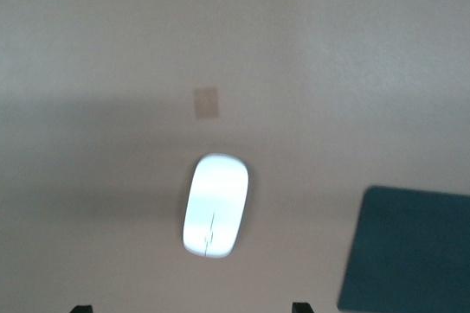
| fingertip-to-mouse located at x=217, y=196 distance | 19.6 centimetres |
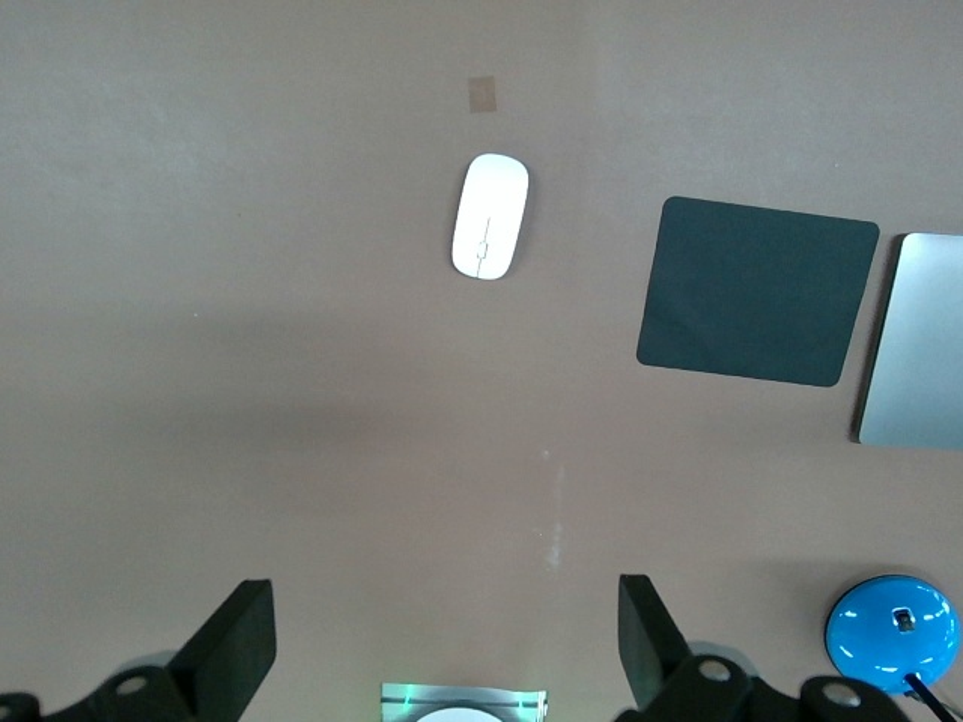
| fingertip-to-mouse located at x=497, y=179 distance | 43.4 centimetres |
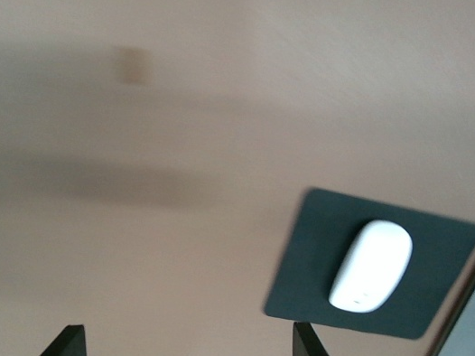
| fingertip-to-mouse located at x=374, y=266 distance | 24.9 centimetres |
